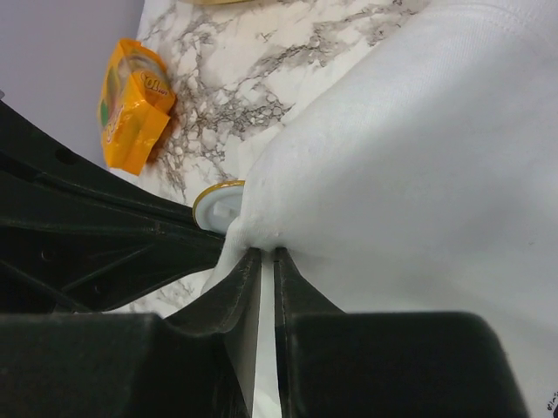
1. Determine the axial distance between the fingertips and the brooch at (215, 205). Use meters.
The brooch at (215, 205): 0.008 meters.
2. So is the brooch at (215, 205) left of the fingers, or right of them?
The answer is left.
